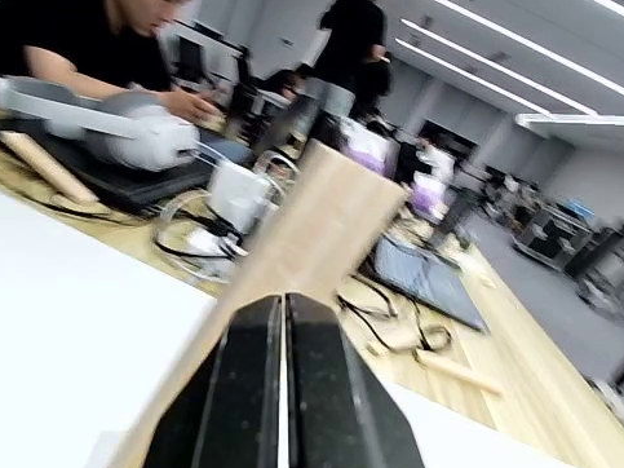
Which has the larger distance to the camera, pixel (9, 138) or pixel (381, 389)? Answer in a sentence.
The farther one is pixel (9, 138).
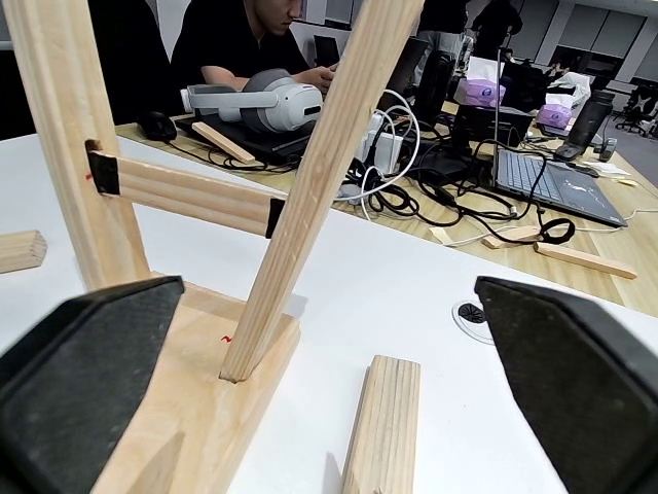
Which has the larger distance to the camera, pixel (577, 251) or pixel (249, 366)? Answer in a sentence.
The farther one is pixel (577, 251).
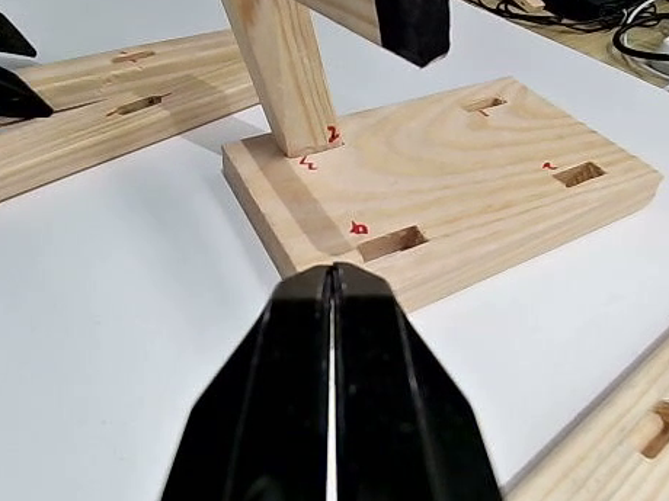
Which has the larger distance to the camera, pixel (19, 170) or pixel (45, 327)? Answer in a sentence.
The farther one is pixel (19, 170).
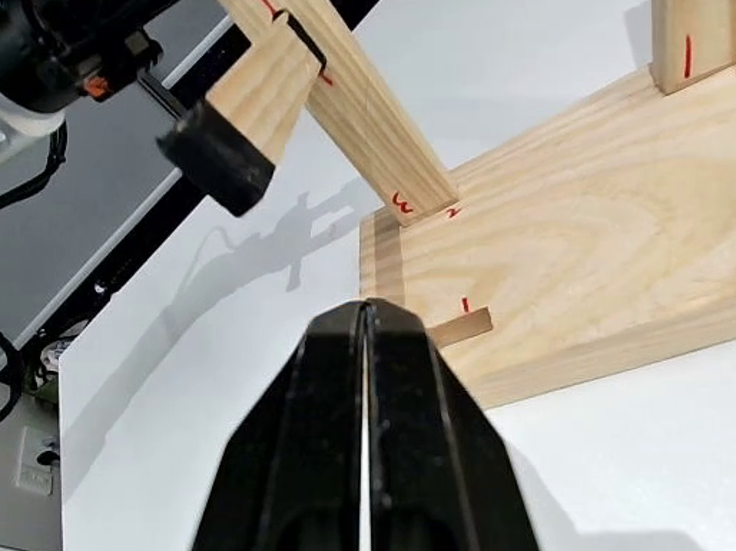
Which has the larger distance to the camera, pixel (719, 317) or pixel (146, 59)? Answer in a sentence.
The farther one is pixel (146, 59).
